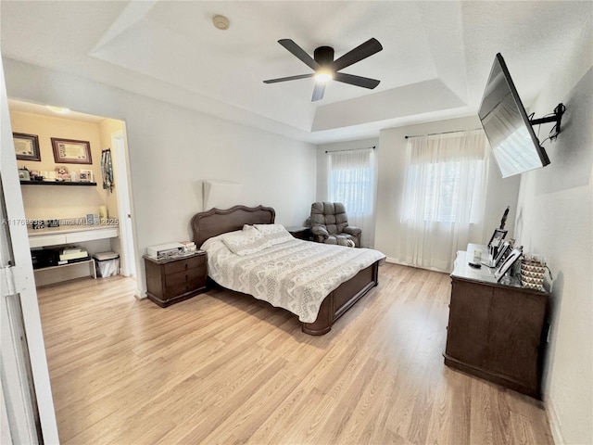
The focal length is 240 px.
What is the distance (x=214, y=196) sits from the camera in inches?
142

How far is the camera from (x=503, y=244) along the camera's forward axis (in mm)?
2178

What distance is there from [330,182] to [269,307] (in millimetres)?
3600

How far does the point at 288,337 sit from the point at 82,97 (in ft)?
10.3

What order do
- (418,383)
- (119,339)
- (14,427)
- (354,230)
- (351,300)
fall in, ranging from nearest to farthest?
(14,427) < (418,383) < (119,339) < (351,300) < (354,230)

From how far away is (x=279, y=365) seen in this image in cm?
196

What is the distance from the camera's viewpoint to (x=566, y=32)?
1.62m

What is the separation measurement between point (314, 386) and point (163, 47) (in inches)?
126

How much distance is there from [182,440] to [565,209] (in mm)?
2719

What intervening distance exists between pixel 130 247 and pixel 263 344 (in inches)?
117

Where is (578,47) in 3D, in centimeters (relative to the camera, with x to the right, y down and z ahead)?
(188, -116, 162)

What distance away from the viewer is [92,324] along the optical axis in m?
2.51

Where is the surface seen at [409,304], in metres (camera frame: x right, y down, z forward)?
(1.38, 1.00, 2.99)

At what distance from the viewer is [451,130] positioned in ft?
12.5

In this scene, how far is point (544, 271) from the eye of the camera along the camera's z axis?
64.4 inches

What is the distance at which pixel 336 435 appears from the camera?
1.42 metres

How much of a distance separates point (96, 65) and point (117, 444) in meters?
2.94

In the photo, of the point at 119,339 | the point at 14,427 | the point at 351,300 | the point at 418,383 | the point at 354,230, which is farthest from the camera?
the point at 354,230

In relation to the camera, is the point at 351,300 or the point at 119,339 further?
the point at 351,300

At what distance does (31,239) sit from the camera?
3.07m

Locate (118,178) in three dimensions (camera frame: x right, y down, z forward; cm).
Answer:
(-269, -66, 368)

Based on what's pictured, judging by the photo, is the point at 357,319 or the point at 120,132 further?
the point at 120,132

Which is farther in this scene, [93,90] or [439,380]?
[93,90]
